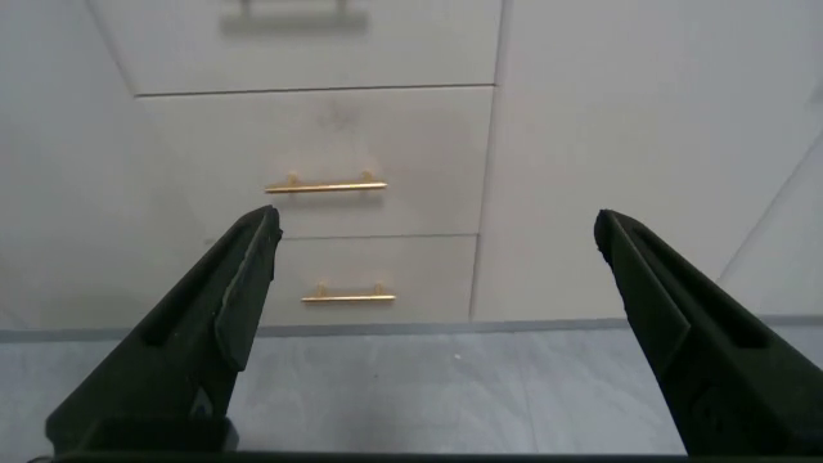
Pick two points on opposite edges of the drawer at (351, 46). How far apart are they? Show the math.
Real size ≈ 39.7 cm
Endpoints: (113, 46), (495, 46)
Size in pixels = 495 - 113 = 382 px
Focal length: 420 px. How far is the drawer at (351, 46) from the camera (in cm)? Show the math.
Distance = focal length × real size / size in pixels = 420 × 39.7 / 382 = 43.6 cm
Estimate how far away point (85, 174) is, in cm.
55.1
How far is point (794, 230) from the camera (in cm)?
63.8
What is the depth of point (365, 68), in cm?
45.4
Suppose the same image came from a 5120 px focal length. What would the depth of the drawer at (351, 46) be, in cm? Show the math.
Distance = focal length × real size / size in pixels = 5120 × 39.7 / 382 = 532.1 cm
